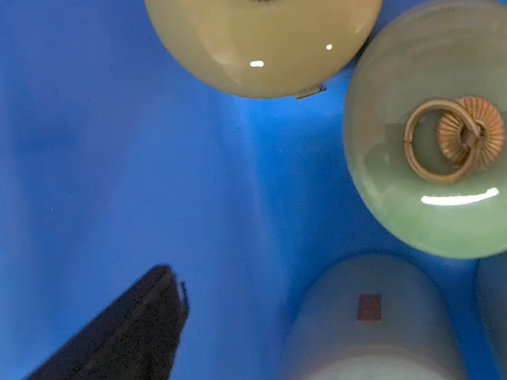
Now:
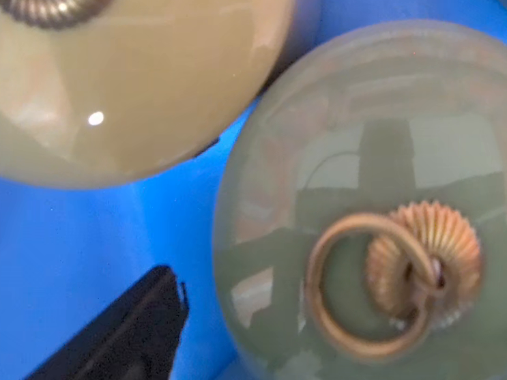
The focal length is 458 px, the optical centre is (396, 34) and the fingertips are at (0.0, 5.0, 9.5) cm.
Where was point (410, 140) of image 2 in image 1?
[460, 62]
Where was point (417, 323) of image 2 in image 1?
[468, 163]
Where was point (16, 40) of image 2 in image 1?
[245, 7]
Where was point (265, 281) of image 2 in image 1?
[381, 137]
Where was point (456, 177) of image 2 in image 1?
[488, 84]
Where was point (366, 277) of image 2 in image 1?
[437, 139]
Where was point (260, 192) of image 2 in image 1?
[373, 93]
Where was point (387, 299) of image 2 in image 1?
[449, 151]
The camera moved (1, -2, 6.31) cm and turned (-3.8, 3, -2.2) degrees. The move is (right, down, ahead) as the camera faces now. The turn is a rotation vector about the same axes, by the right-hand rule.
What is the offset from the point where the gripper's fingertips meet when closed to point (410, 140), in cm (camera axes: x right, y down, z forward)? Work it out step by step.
Same point in image 1: (460, 62)
Lens distortion: small
Without the rotation = (460, 62) rotated by (3.8, -3, 2.2) degrees = (435, 33)
Disparity in y = 33 - 140 = -107 px
Pixels from centre = 33 - 34 = -1 px
Depth = (focal length * move down - pixels from centre * move ahead) / disparity = (458 * (-2) - (-1) * 6.31) / (-107) = (-916 - (-6.31)) / (-107) = -909.69 / (-107) = 8.5 cm
Right of the camera ≈ 0.3 cm
Down from the camera ≈ 1.8 cm
Offset = (right, down, depth) - fingertips = (0.3, 1.8, 8.5) - (0.0, 5.0, 9.5) = (0.3, -3.2, -1.0) cm
Between the fingers? no
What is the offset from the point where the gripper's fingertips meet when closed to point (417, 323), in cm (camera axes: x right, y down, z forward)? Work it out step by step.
Same point in image 1: (468, 163)
Lens distortion: small
Without the rotation = (468, 163) rotated by (3.8, -3, 2.2) degrees = (438, 132)
Disparity in y = 132 - 323 = -191 px
Pixels from centre = 132 - 34 = 98 px
Depth = (focal length * move down - pixels from centre * move ahead) / disparity = (458 * (-2) - 98 * 6.31) / (-191) = (-916 - 618.38) / (-191) = -1534.38 / (-191) = 8.0 cm
Right of the camera ≈ 0.4 cm
Down from the camera ≈ 4.7 cm
Offset = (right, down, depth) - fingertips = (0.4, 4.7, 8.0) - (0.0, 5.0, 9.5) = (0.4, -0.3, -1.5) cm
Between the fingers? yes
